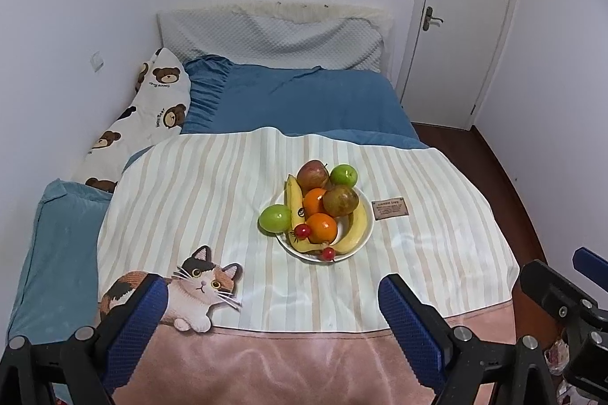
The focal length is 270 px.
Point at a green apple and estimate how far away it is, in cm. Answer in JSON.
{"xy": [342, 173], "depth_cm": 50.1}
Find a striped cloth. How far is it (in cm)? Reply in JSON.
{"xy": [194, 191], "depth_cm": 51.0}
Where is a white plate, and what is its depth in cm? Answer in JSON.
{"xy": [342, 222], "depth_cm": 48.3}
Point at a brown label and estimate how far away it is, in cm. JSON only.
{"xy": [392, 207], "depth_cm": 49.4}
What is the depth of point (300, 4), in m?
1.295
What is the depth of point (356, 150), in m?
0.602
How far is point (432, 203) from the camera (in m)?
0.485
